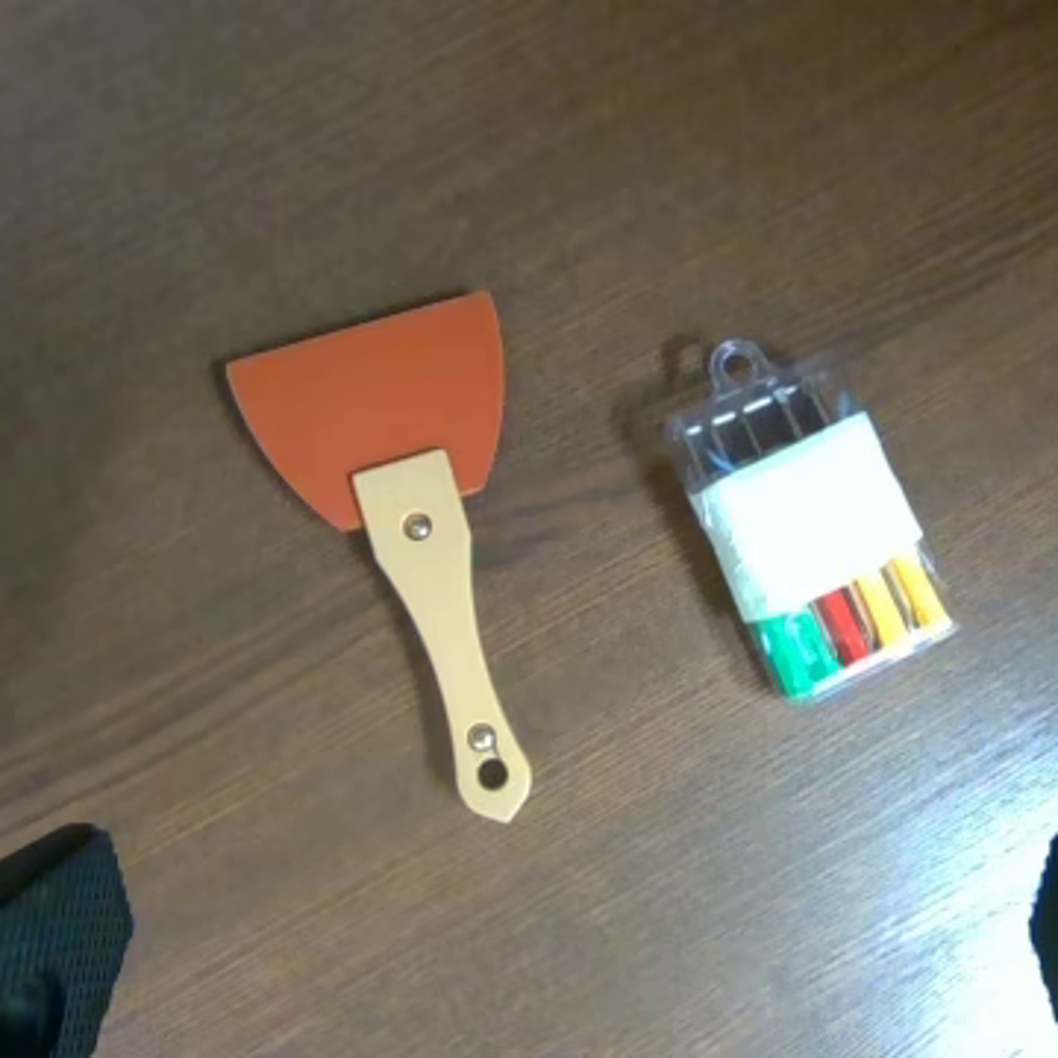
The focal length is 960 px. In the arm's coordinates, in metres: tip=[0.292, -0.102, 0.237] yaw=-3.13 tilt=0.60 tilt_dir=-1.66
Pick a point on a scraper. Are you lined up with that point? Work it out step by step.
Scraper: pixel (374, 398)
Spot straight below the gripper: (528, 741)
Gap right in the image ≈ -0.057 m
Gap up in the image ≈ 0.122 m
Image right, in the arm's axes = (cos(yaw), sin(yaw)) = (cos(-3.13), sin(-3.13)) = (-1.000, -0.012)
Image up, in the arm's axes = (-sin(yaw), cos(yaw)) = (0.012, -1.000)
Move = gap right * image right + gap up * image up = -0.057 * (-1.000, -0.012) + 0.122 * (0.012, -1.000) = (0.058, -0.121) m
Target = tip + move = (0.292, -0.102) + (0.058, -0.121) = (0.350, -0.223) m
Length of the move = sqrt(0.058^2 + (-0.121)^2) = 0.134 m
Lined up (within 0.02 m)? 0.134 >= 0.02, so no
